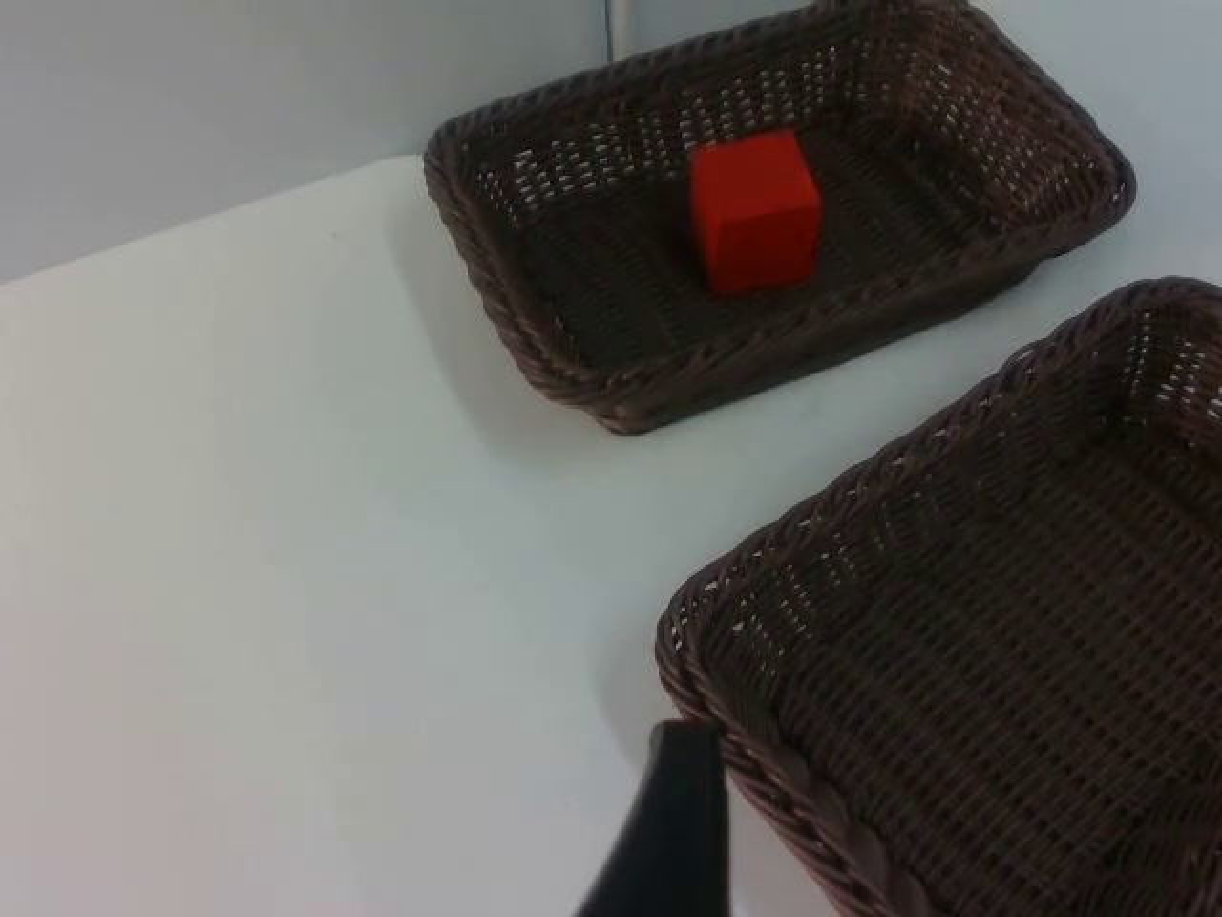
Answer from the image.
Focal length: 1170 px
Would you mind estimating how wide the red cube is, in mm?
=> The true width of the red cube is 57 millimetres.
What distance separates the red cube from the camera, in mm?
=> The depth of the red cube is 526 millimetres.
